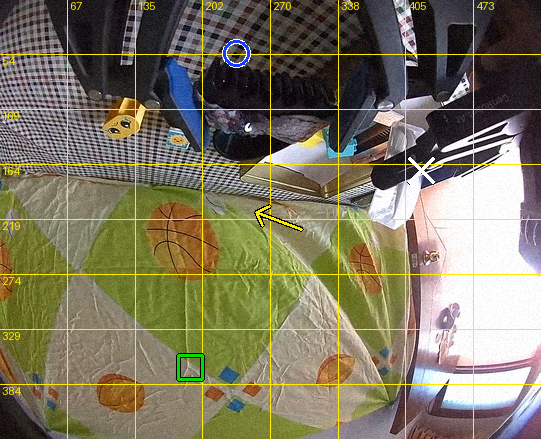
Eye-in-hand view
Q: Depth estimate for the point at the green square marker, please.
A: 35.2 centimetres
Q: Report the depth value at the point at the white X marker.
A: 10.2 centimetres
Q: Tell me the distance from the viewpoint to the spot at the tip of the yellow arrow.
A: 52.5 centimetres
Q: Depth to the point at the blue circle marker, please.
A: 15.3 centimetres
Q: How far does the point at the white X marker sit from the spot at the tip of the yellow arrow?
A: 44.1 centimetres
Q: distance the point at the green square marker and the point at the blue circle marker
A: 53.0 centimetres
